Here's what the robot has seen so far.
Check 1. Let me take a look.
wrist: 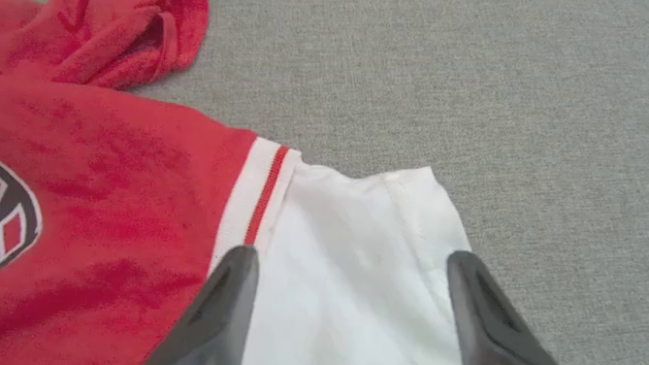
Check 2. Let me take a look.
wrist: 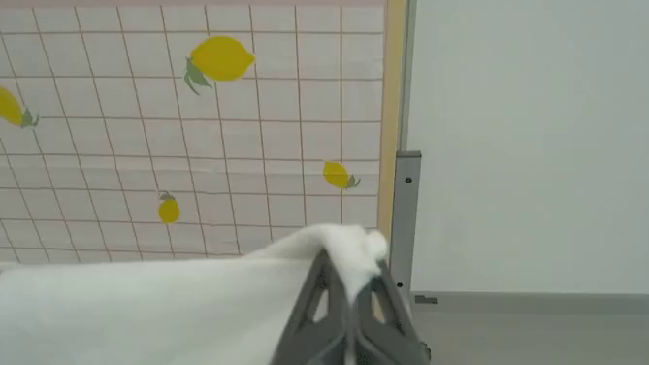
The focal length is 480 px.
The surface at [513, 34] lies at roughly 70 cm from the camera.
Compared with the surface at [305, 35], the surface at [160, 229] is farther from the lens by 10 cm.
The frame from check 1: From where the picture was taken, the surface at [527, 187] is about 19 cm away.
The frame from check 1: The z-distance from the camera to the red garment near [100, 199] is 18 cm.
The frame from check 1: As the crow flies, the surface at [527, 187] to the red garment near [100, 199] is 16 cm.
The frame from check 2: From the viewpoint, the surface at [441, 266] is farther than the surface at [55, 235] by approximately 21 cm.
